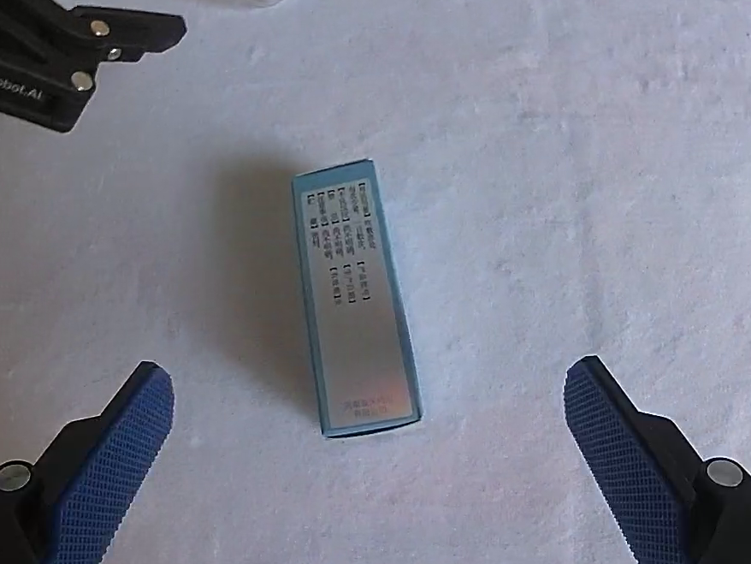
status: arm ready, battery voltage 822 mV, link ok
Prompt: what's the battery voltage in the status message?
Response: the battery voltage is 822 mV.

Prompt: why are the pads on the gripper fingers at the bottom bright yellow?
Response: they're blue, not yellow

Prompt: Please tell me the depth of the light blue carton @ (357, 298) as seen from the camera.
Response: 13.4 centimetres

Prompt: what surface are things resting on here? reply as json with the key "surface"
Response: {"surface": "pale cloth"}

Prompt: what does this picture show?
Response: a slim blue and white box with printed text lies on a pale cloth, with two blue-padded gripper fingers at the bottom corners and part of a black gripper at the top left.

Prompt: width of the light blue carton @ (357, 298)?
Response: 2.5 centimetres

